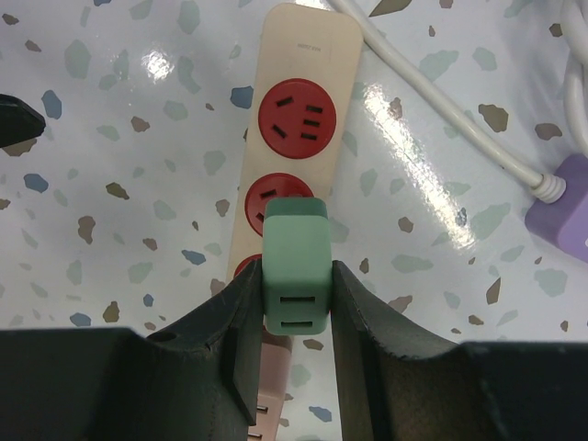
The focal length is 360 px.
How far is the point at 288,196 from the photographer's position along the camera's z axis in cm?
18.1

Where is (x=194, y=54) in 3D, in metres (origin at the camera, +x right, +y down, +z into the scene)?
(-0.057, -0.092, 0.192)

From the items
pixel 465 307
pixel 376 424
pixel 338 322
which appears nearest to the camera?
pixel 376 424

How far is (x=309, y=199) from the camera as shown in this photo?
0.155 m

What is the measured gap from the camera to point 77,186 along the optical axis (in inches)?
8.78

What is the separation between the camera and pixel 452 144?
19.5cm

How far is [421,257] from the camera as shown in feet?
0.716

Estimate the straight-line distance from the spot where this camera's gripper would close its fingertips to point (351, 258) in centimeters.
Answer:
8.0

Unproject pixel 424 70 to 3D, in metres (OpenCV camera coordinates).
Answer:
(0.064, -0.080, 0.185)

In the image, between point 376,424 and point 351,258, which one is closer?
point 376,424

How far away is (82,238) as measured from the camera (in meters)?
0.235

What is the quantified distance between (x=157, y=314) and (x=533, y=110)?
25.9 centimetres

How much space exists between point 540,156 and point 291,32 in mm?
146

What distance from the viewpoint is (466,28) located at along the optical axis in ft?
0.580

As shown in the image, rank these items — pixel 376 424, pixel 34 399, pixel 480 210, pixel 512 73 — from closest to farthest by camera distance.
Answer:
1. pixel 34 399
2. pixel 376 424
3. pixel 512 73
4. pixel 480 210

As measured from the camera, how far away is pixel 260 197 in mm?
183

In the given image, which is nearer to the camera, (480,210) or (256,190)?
(256,190)

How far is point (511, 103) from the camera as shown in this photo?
18.6cm

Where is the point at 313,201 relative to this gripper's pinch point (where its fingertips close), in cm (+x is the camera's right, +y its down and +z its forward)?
(0.7, -2.8, 0.5)

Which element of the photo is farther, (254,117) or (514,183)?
(514,183)

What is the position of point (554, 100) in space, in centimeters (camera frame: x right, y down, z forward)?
(13.0, -6.5, 18.4)

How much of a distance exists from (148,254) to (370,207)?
0.144m

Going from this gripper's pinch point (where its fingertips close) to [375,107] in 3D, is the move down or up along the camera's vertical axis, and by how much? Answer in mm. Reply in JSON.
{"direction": "up", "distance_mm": 81}

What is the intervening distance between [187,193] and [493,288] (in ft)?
0.642

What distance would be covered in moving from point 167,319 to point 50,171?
0.120m

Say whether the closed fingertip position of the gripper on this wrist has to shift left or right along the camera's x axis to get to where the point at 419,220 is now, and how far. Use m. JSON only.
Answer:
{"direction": "right", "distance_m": 0.070}

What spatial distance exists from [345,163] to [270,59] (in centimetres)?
6.9
